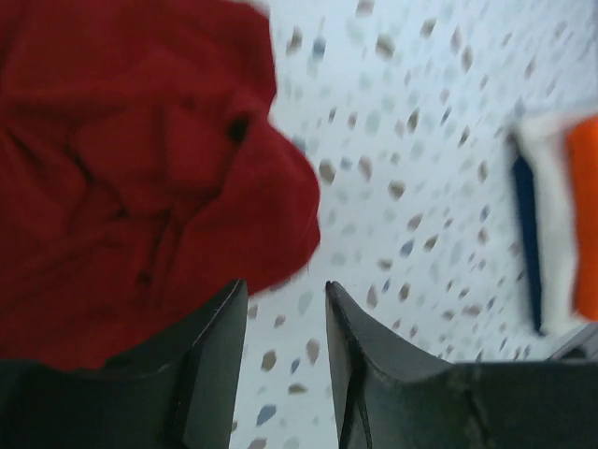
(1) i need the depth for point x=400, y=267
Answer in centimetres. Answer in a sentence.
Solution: Seen from the camera, point x=400, y=267 lies at a depth of 34.3 cm.
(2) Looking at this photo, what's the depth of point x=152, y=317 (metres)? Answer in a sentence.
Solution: From the viewpoint of this photo, point x=152, y=317 is 0.205 m away.
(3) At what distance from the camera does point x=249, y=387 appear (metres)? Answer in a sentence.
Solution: The estimated depth of point x=249, y=387 from the camera is 0.274 m.
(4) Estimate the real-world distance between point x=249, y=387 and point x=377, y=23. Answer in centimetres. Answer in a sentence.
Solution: The 3D distance between point x=249, y=387 and point x=377, y=23 comes to 32.1 cm.
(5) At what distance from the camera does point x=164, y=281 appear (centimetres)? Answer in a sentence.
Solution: Relative to the camera, point x=164, y=281 sits at a depth of 19.9 cm.
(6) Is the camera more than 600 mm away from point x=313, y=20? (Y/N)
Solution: N.
